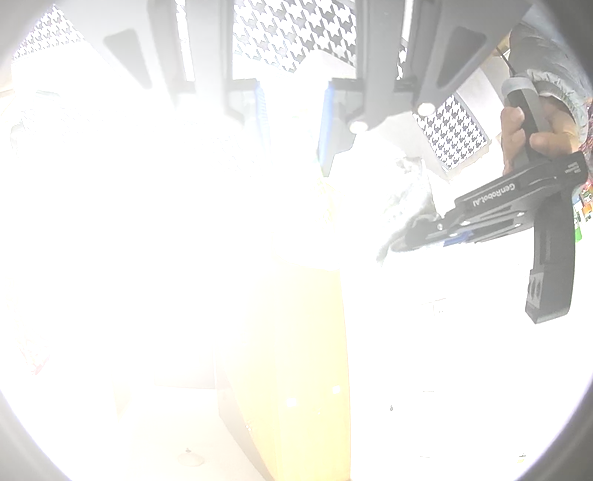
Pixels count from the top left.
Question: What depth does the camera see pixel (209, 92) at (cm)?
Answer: ~5.9 centimeters

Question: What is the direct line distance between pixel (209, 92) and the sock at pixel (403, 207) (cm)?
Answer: ~18.0 centimeters

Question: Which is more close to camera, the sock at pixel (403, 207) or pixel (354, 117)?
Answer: Pixel (354, 117)

